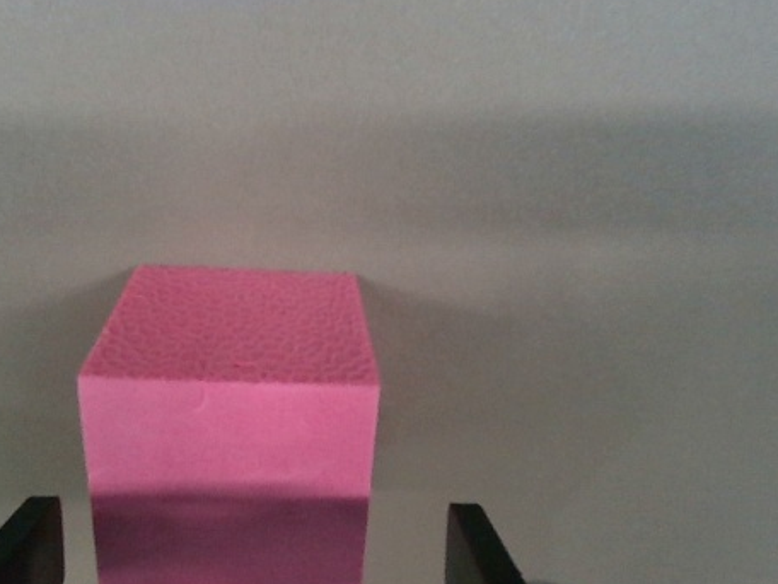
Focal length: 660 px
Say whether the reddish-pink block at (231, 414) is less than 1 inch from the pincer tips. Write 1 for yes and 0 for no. 0
